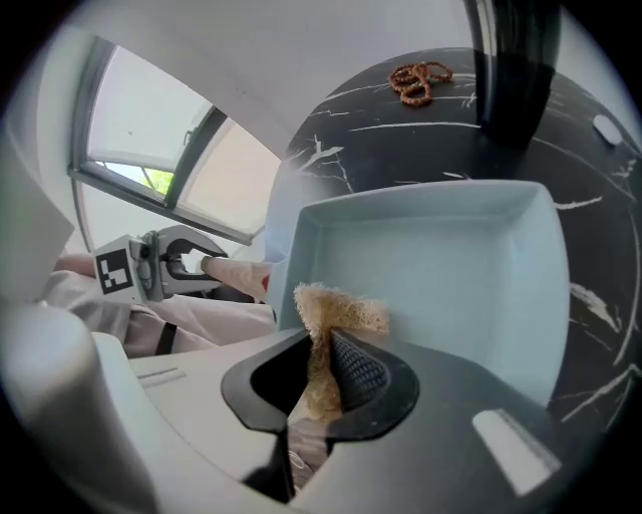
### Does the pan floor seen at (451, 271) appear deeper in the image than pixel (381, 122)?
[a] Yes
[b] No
b

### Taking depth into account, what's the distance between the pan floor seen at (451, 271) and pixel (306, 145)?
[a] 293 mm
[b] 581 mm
a

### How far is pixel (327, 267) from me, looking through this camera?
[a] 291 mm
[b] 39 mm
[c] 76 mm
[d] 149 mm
d

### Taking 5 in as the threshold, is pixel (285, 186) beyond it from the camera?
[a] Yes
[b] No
a

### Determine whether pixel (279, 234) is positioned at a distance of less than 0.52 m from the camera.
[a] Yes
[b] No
a

